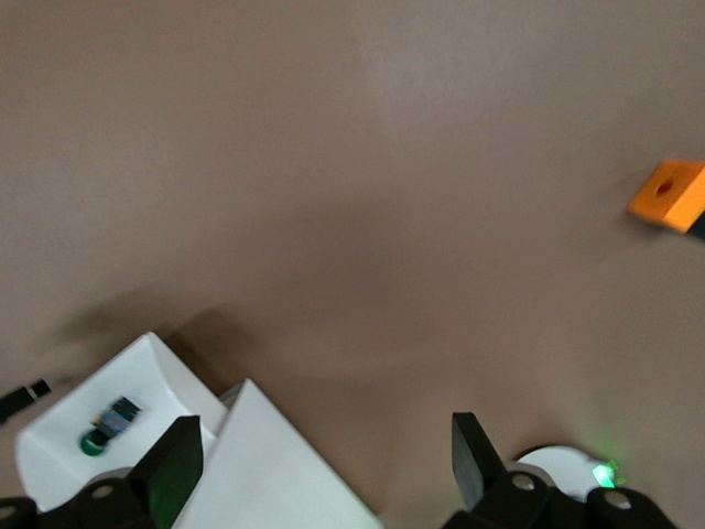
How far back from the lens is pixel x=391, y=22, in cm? 50.3 cm
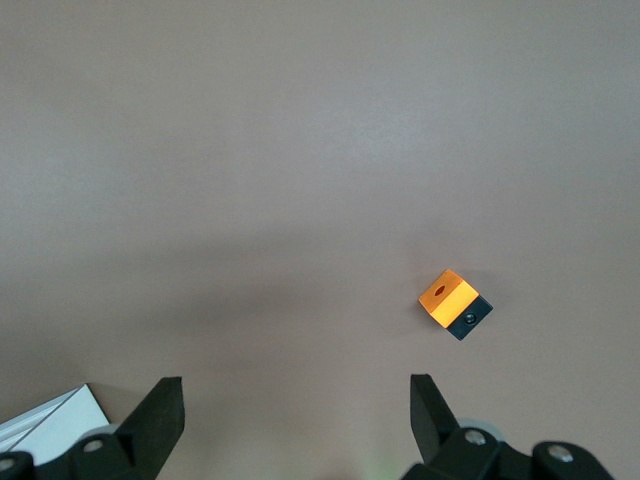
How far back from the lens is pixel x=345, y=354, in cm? 65.9 cm
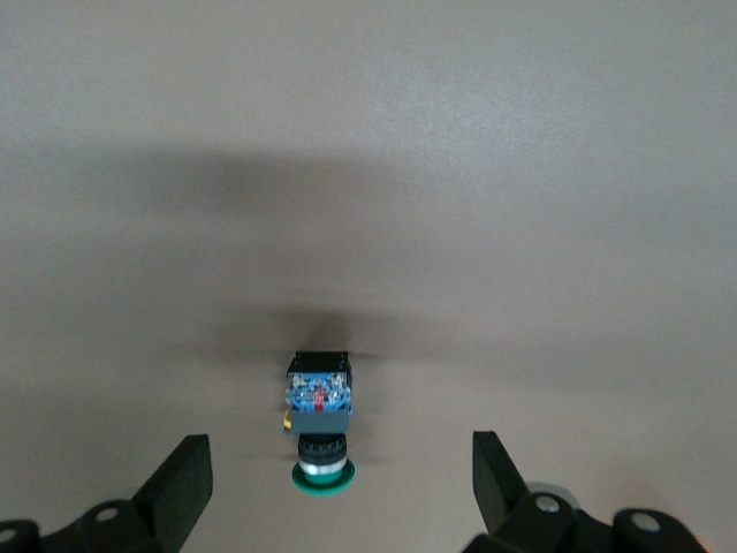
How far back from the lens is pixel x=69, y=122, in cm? 22.9 cm
